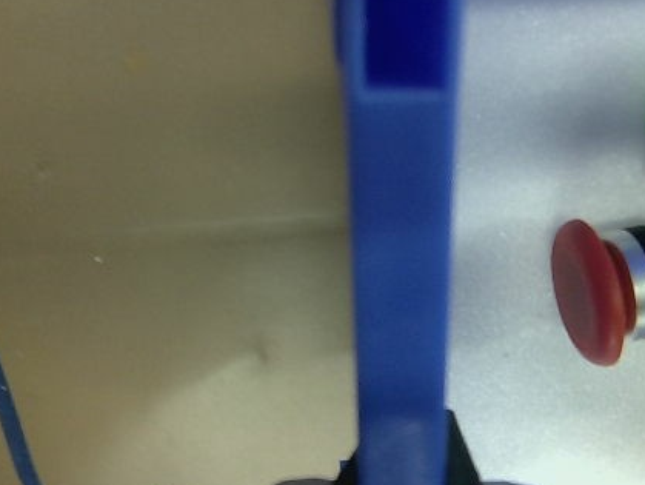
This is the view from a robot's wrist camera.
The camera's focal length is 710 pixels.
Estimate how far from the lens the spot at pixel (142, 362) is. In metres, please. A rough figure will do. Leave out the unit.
0.32
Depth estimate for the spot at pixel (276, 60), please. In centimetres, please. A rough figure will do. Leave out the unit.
26
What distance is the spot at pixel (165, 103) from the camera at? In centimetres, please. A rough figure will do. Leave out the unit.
27
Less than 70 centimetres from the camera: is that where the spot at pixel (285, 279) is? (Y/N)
Y
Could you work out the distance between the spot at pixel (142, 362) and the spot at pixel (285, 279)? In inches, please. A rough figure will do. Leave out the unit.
3
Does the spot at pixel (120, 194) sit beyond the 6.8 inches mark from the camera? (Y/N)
Y
